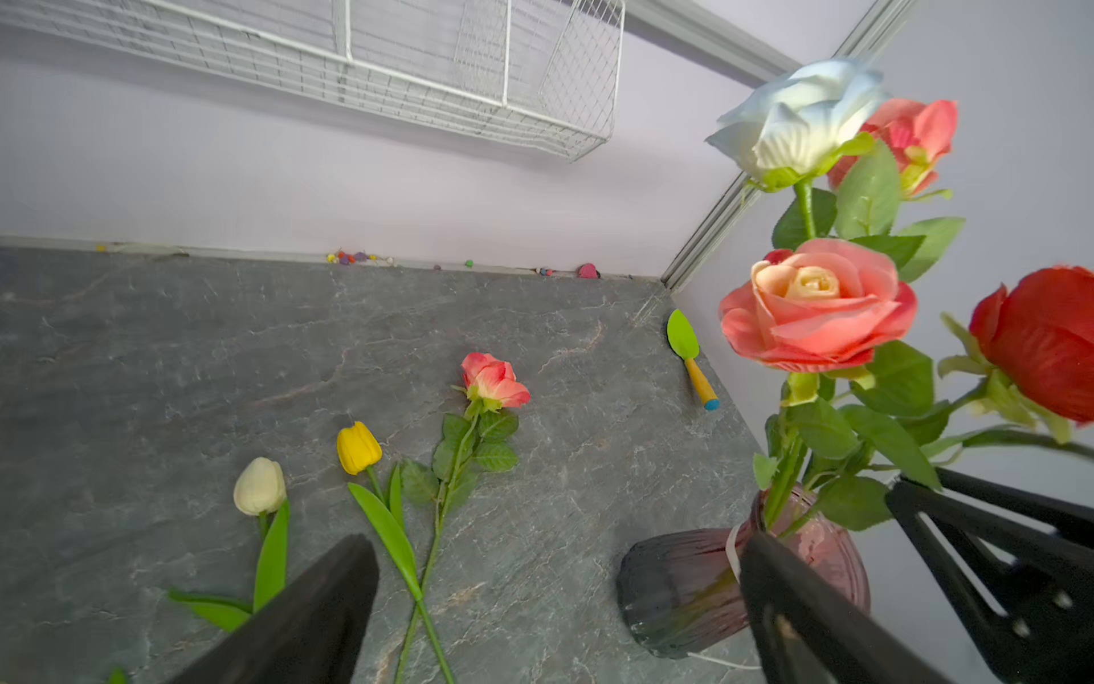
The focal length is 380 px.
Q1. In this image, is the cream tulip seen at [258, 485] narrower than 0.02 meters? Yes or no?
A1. no

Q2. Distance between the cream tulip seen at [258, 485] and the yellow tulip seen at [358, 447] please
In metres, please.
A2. 0.079 meters

